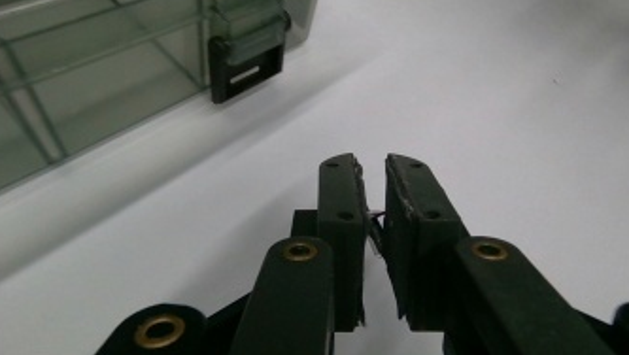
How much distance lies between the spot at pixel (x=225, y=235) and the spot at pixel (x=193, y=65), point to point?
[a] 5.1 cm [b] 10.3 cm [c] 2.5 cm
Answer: [a]
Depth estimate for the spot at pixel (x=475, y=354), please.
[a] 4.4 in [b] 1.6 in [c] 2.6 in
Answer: [c]
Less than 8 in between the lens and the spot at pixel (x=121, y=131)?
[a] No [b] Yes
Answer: [b]
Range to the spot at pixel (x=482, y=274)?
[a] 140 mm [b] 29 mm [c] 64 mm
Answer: [c]
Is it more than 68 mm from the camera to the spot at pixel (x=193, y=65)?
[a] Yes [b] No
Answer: [a]
